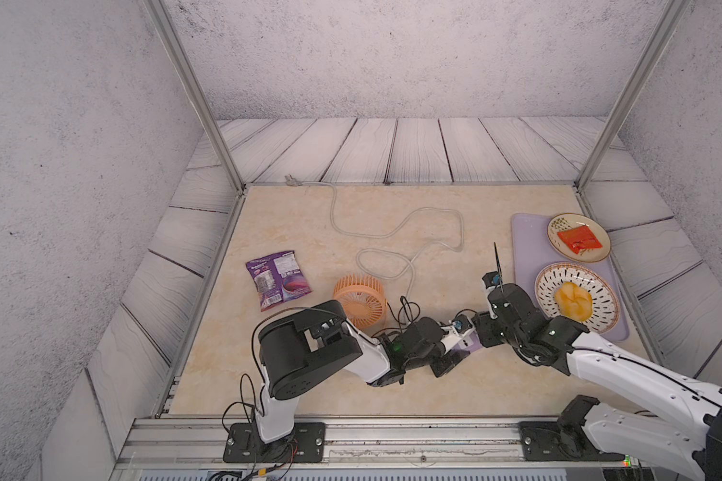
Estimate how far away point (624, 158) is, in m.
1.05
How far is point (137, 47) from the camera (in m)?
0.79
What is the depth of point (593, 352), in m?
0.54
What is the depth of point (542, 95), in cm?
102.2
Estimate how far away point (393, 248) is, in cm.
106.9
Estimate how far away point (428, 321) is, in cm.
72.5
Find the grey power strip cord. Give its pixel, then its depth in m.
(375, 259), 1.042 m
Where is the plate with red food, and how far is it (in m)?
(578, 238), 1.058 m
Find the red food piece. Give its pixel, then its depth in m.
(579, 238), 1.056 m
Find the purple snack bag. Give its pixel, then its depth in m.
(279, 278), 0.972 m
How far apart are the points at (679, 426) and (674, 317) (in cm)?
53.2
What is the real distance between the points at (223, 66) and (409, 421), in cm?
97.5
